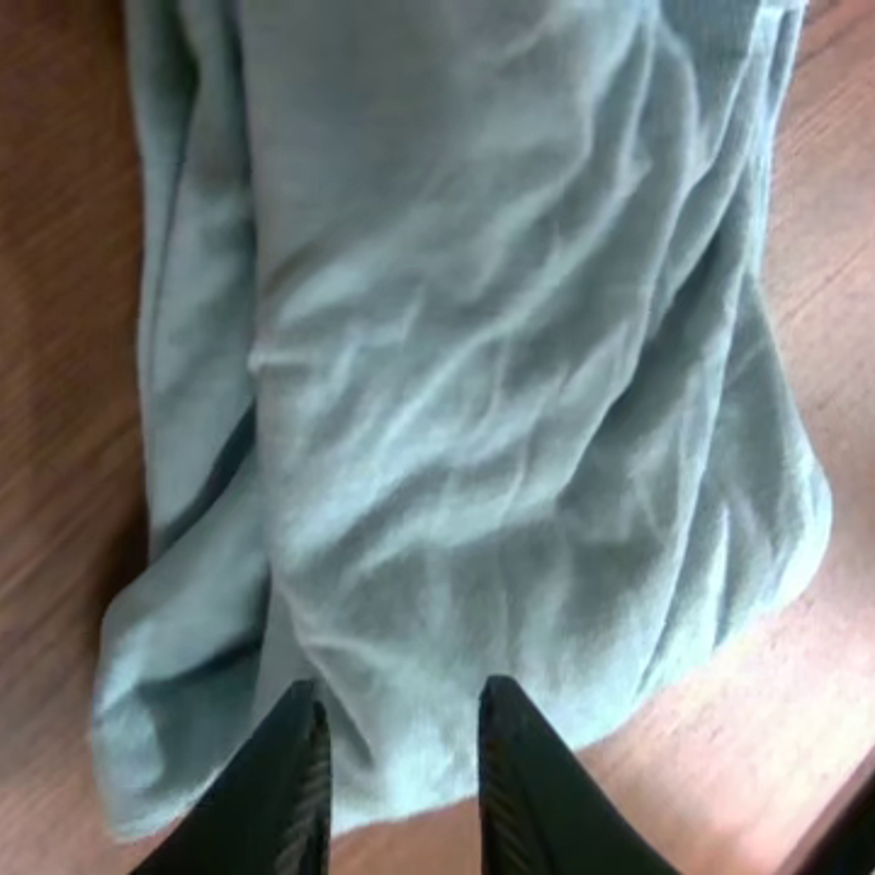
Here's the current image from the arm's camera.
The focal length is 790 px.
Query: Is the grey garment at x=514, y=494 within 1.5 inches of the gripper's line of approach? (Y/N)
Result: Y
Query: how far do the fingers have to go forward to get to the grey garment
Report lengths in inches.
Result: 2.5 inches
